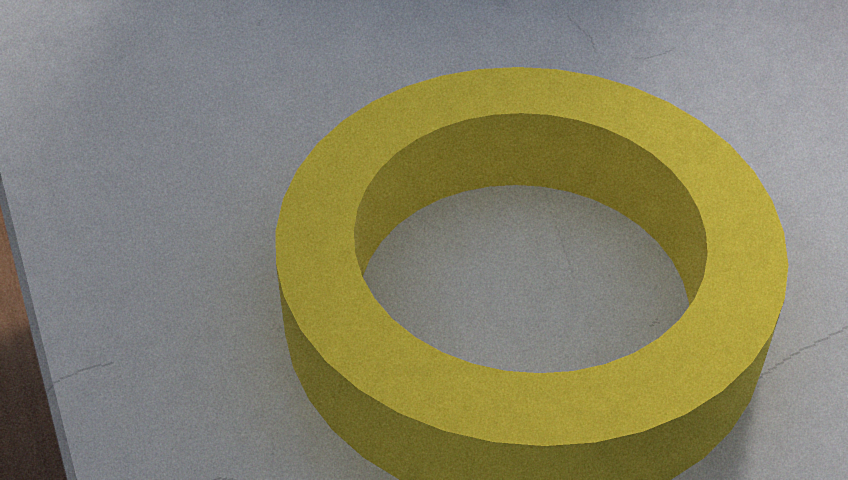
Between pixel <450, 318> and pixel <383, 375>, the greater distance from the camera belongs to pixel <450, 318>.
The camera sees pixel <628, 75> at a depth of 34.9 cm.
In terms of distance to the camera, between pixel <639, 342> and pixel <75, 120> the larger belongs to pixel <75, 120>.
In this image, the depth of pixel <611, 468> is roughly 24.9 cm.
